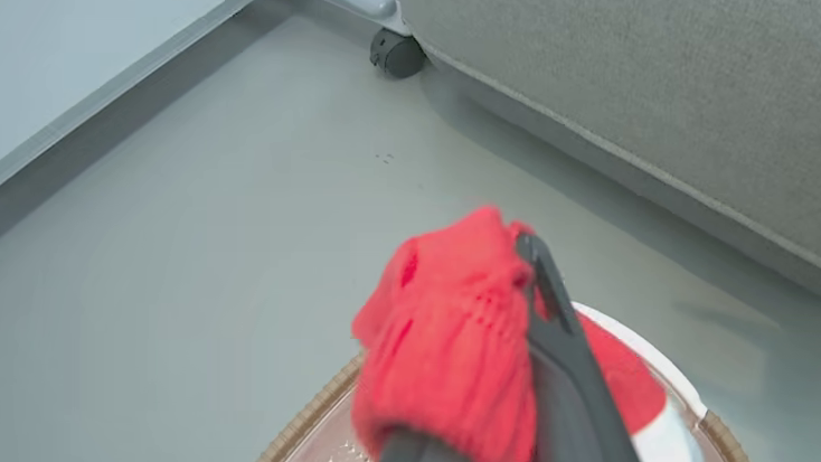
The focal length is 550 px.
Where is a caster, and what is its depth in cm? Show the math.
Position in the image: (396, 54)
Endpoints: (371, 41), (421, 66)
Size in the image = √((421 - 371)² + (66 - 41)²) = 56 px
Physical size ≈ 6.3 cm
Distance = focal length · physical size / size in the image = 550 · 6.3 / 56 = 61.9 cm
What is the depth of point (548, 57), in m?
0.415
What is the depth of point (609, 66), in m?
0.383
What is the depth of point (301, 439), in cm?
30.2
